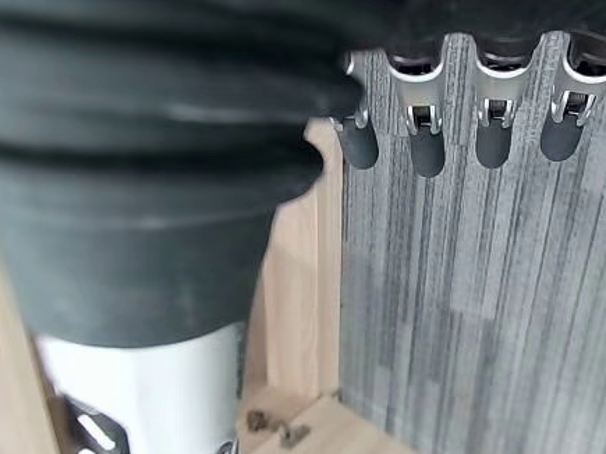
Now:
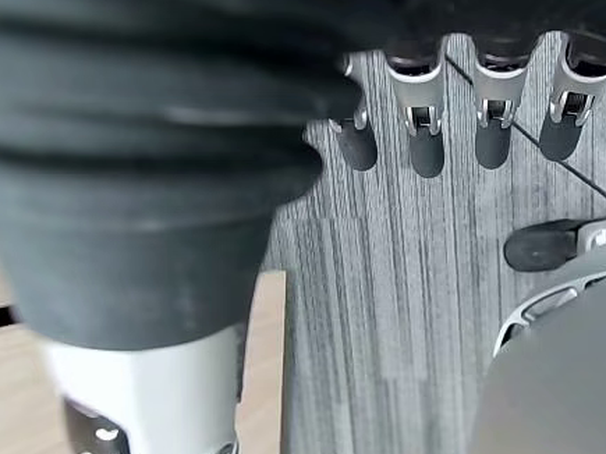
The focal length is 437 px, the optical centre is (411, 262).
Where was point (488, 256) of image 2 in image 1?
[588, 213]
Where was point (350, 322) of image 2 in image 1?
[430, 250]
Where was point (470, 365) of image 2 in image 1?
[540, 315]
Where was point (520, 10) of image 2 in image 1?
on the gripper
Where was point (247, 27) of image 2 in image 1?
on the gripper
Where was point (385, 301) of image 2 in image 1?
[469, 237]
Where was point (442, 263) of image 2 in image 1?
[537, 211]
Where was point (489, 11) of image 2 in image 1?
on the gripper
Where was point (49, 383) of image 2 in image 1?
hidden
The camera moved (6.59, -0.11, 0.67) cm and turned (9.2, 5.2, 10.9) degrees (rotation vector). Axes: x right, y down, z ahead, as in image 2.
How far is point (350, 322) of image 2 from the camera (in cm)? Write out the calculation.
Same point in image 1: (430, 250)
Lens distortion: small
Without the rotation = (430, 250) rotated by (-9.2, -5.2, -10.9) degrees = (395, 321)
Shift in x = 395 - 350 = 45 px
Pixels from centre = 395 - 411 = -16 px
Depth = (focal length * move right - pixels from centre * move ahead) / shift = (437 * 6.59 - (-16) * 0.67) / 45 = (2879.83 - (-10.72)) / 45 = 2890.55 / 45 = 64.2 cm
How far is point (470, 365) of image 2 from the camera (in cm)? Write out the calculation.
Same point in image 1: (540, 315)
Lens distortion: small
Without the rotation = (540, 315) rotated by (-9.2, -5.2, -10.9) degrees = (515, 364)
Shift in x = 515 - 470 = 45 px
Pixels from centre = 515 - 411 = 104 px
Depth = (focal length * move right - pixels from centre * move ahead) / shift = (437 * 6.59 - 104 * 0.67) / 45 = (2879.83 - 69.68) / 45 = 2810.15 / 45 = 62.4 cm
